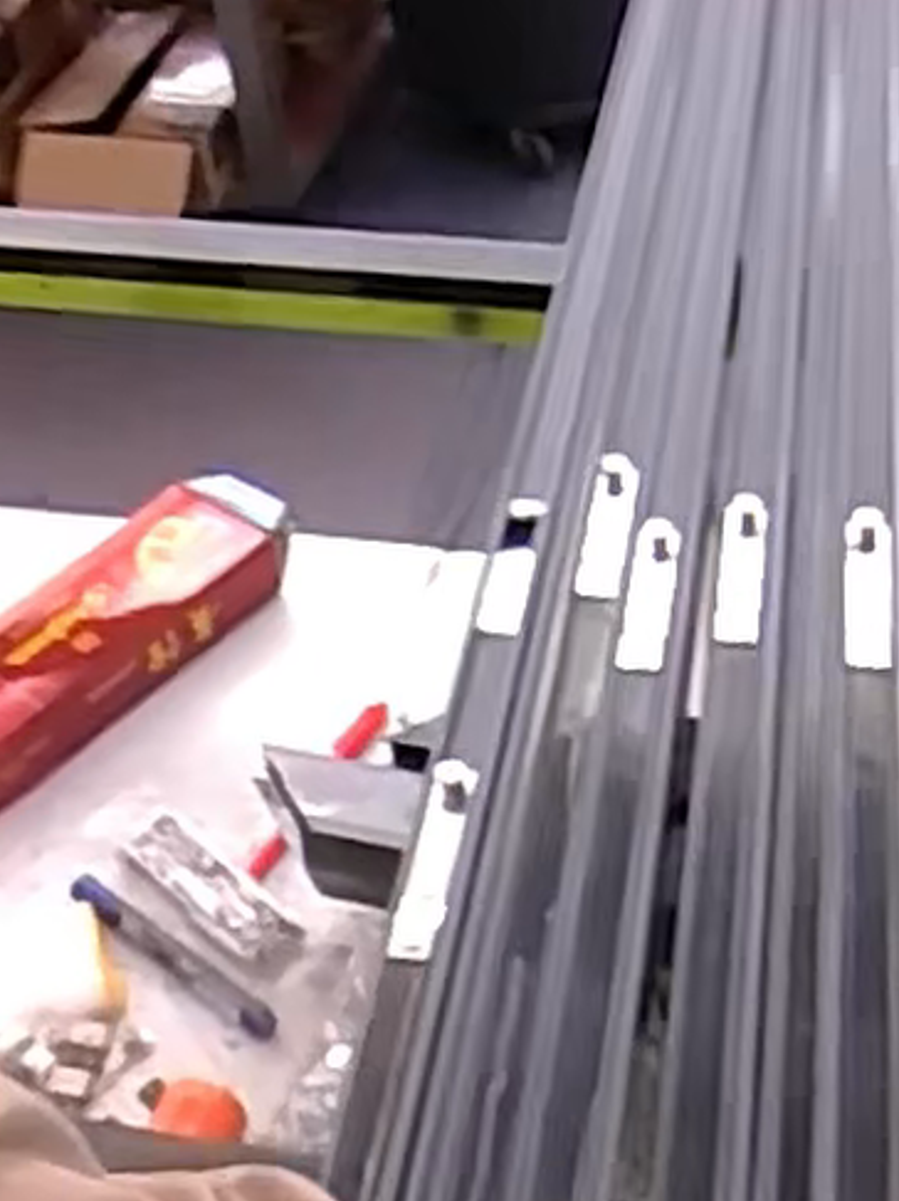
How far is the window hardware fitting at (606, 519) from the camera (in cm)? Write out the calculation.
Edge pixels: (623, 453), (594, 602)
Physical size ≈ 6.6 cm
Apparent size = √((623 − 594)² + (602 − 453)²) = 152 px
Focal length ≈ 1740 px
Depth = focal length × physical size / apparent size = 1740 × 6.6 / 152 = 75.6 cm
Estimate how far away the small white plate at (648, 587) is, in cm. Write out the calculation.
Edge pixels: (662, 517), (636, 674)
Physical size ≈ 6.5 cm
Apparent size = √((662 − 636)² + (674 − 517)²) = 159 px
Depth = focal length × physical size / apparent size = 1740 × 6.5 / 159 = 71.1 cm
